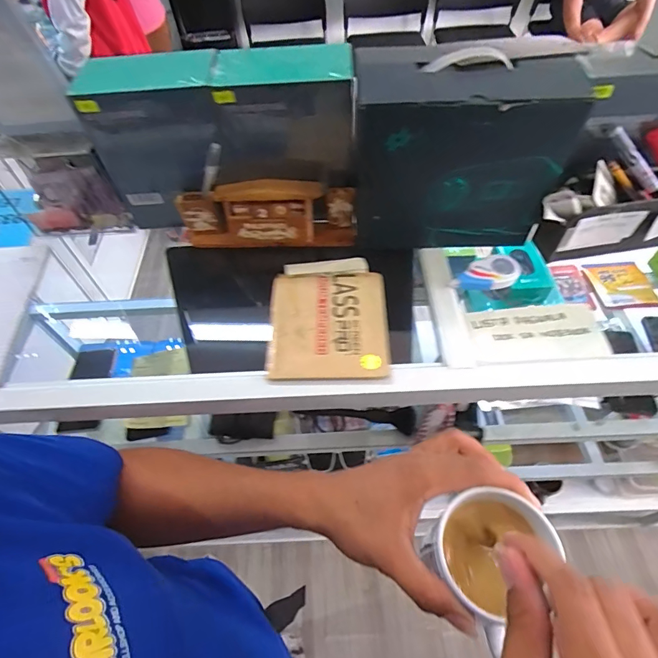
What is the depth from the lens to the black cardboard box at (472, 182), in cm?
50.5
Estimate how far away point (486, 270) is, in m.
0.53
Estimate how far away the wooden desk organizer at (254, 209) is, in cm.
58.7
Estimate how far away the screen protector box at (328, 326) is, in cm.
51.2
